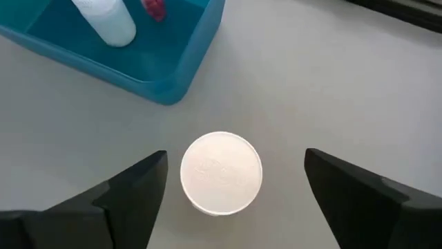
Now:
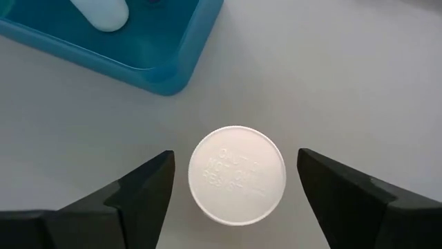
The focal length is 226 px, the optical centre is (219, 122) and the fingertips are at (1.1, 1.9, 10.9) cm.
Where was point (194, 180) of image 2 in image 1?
[185, 176]
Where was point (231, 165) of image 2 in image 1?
[216, 165]
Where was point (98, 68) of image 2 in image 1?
[106, 79]
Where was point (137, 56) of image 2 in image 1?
[142, 70]
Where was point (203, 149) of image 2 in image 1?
[193, 151]
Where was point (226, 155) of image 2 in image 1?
[213, 156]
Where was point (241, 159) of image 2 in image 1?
[225, 160]
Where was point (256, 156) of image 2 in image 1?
[238, 157]
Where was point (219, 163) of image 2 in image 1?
[207, 163]
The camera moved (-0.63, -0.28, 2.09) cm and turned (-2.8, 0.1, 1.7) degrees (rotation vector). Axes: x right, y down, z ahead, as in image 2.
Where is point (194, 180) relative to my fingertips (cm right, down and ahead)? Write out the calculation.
Match in image 1: (185, 176)
Lens distortion: small
Without the rotation = (185, 176) rotated by (2.8, -0.1, -1.7) degrees = (186, 165)
Parallax in y = 165 − 180 = -15 px
Pixels from centre = 165 − 122 = 43 px
Depth = (focal length × move down − pixels from centre × move ahead) ÷ parallax = (226 × (-0.28) − 43 × 2.09) ÷ (-15) = (-63.28 − 89.87) ÷ (-15) = -153.15 ÷ (-15) = 10.2 cm
Right of the camera = (x − centre x) × depth ÷ focal length = (194 − 219) × 10.2 ÷ 226 = -1.1 cm
Down from the camera = (y − centre y) × depth ÷ focal length = (180 − 122) × 10.2 ÷ 226 = 2.6 cm
From the fingertips = (right, down, depth) − fingertips = (-1.1, 2.6, 10.2) − (1.1, 1.9, 10.9) = (-2.2, 0.7, -0.7) cm
Between the fingers? maybe
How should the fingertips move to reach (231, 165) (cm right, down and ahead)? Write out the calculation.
Match in image 1: (216, 165)
Lens distortion: small
Without the rotation = (216, 165) rotated by (2.8, -0.1, -1.7) degrees = (217, 154)
Parallax in x = 217 − 231 = -14 px
Pixels from centre = 217 − 219 = -2 px
Depth = (focal length × move right − pixels from centre × move ahead) ÷ parallax = (226 × (-0.63) − (-2) × 2.09) ÷ (-14) = (-142.38 − (-4.18)) ÷ (-14) = -138.2 ÷ (-14) = 9.9 cm
Right of the camera = (x − centre x) × depth ÷ focal length = (231 − 219) × 9.9 ÷ 226 = 0.5 cm
Down from the camera = (y − centre y) × depth ÷ focal length = (165 − 122) × 9.9 ÷ 226 = 1.9 cm
From the fingertips = (right, down, depth) − fingertips = (0.5, 1.9, 9.9) − (1.1, 1.9, 10.9) = (-0.6, 0.0, -1.0) cm
Between the fingers? yes
